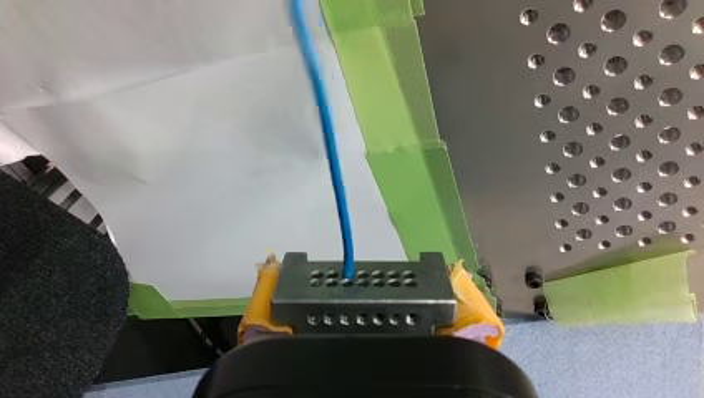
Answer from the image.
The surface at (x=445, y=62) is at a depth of 8.8 inches.
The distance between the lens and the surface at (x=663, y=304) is 10.9 inches.
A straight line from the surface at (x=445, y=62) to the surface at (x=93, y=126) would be 9.3 inches long.
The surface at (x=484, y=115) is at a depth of 9.3 inches.
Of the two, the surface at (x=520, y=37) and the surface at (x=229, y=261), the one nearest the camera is the surface at (x=520, y=37).
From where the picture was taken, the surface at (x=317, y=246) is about 13.3 inches away.
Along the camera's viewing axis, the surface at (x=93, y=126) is 12.9 inches out.
